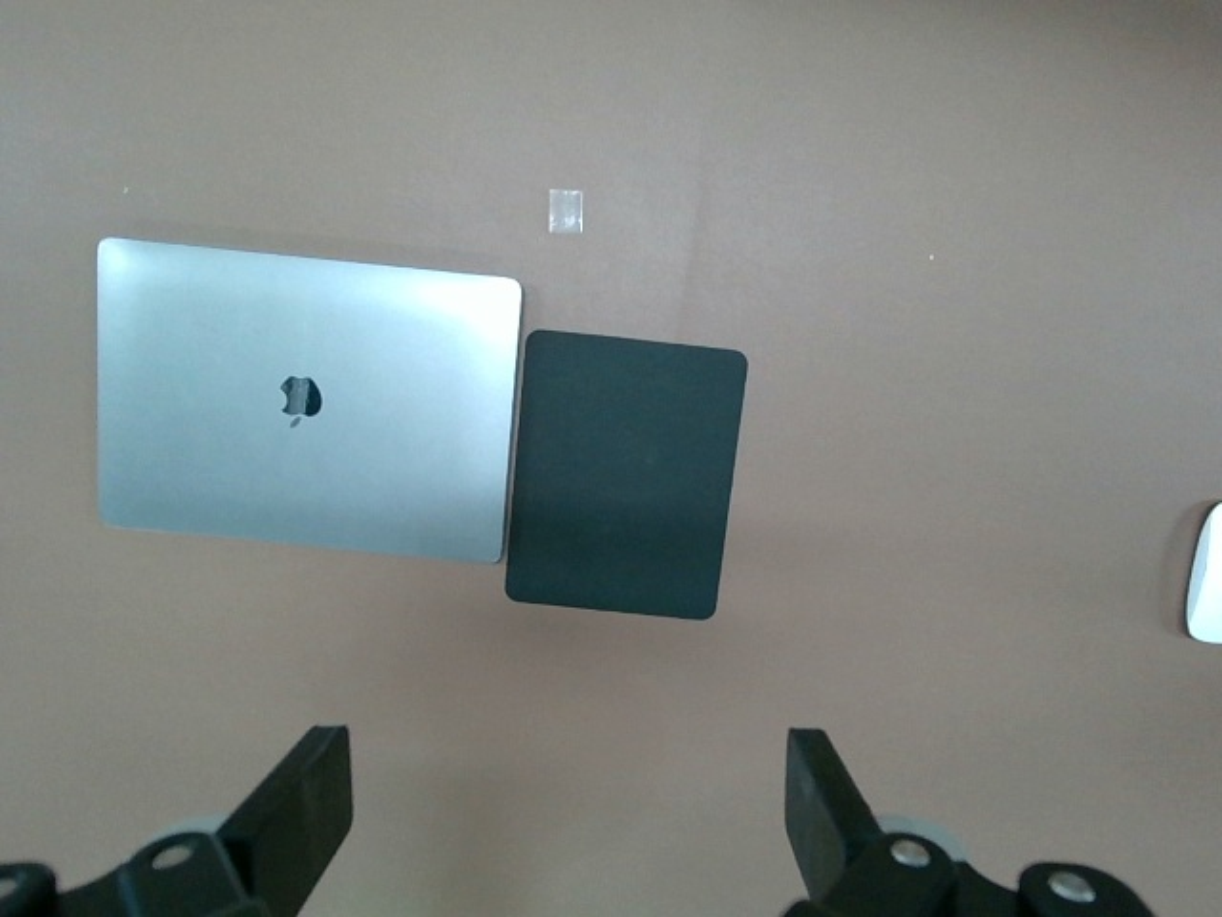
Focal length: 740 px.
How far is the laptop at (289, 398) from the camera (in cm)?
53.6
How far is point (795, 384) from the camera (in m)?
0.54
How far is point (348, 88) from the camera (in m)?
0.51
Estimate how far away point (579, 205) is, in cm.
52.2
